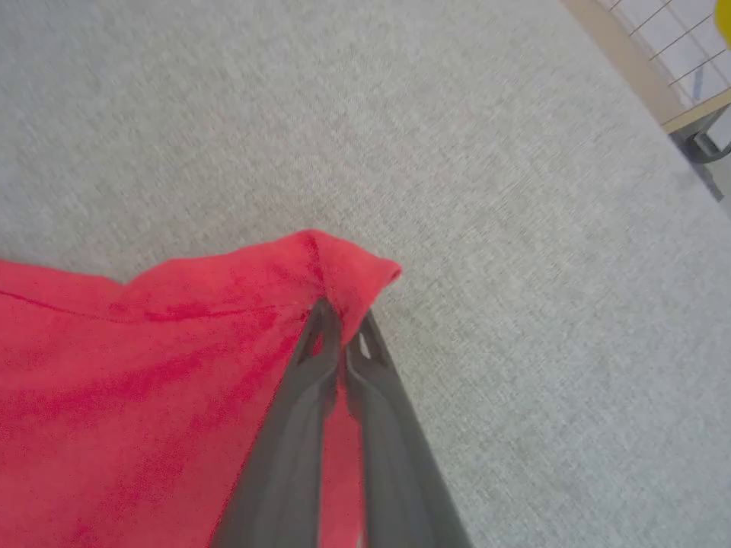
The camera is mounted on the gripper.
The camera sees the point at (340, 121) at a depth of 15.5 cm.
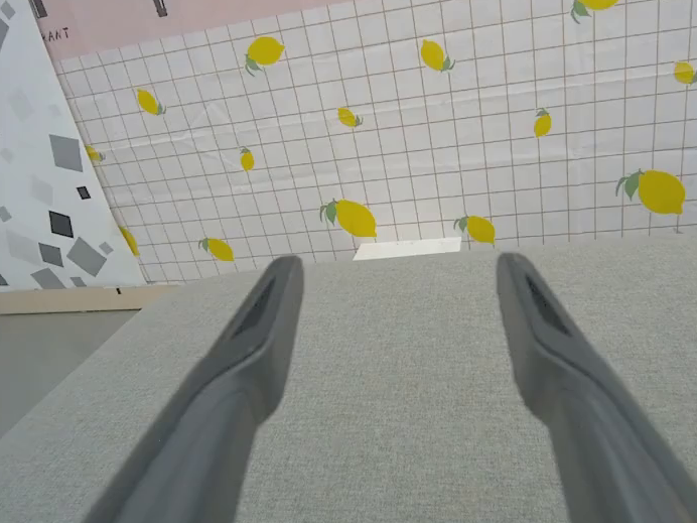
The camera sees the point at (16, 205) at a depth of 126.2 cm.
